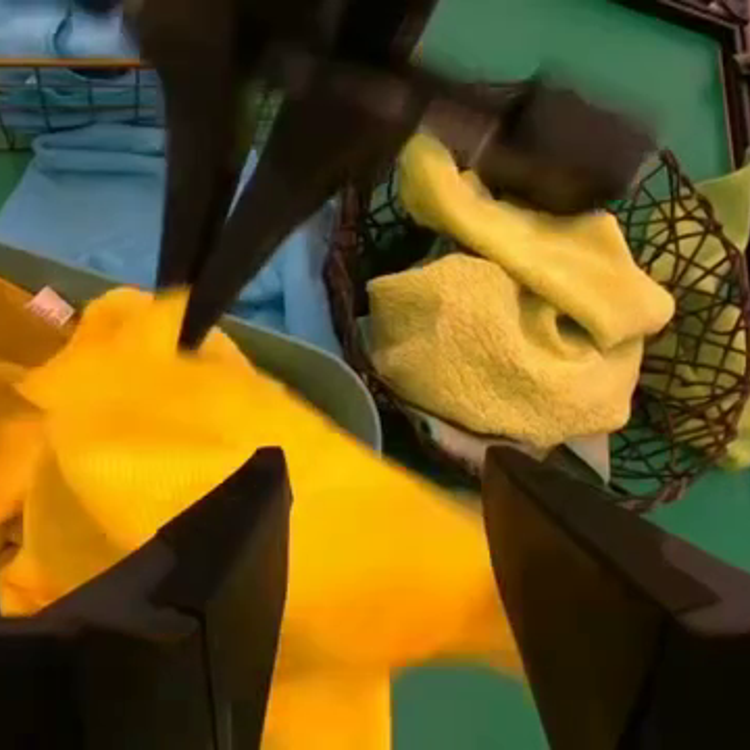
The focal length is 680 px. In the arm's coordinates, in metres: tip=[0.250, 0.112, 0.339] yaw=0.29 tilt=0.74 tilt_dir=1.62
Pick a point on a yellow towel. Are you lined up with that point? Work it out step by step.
Yellow towel: pixel (11, 465)
Where the gripper would land if lowered vertically: (224, 587)
Offset right in the image: about -0.112 m
Offset up in the image: about 0.050 m
Image right, in the arm's axes = (cos(yaw), sin(yaw)) = (cos(0.29), sin(0.29)) = (0.958, 0.286)
Image up, in the arm's axes = (-sin(yaw), cos(yaw)) = (-0.286, 0.958)
Move = offset right * image right + offset up * image up = -0.112 * (0.958, 0.286) + 0.050 * (-0.286, 0.958) = (-0.122, 0.016) m
Goal = tip + move = (0.250, 0.112) + (-0.122, 0.016) = (0.128, 0.128) m
Length of the move = sqrt((-0.122)^2 + 0.016^2) = 0.123 m
Lined up (within 0.02 m)? 0.123 >= 0.02, so no
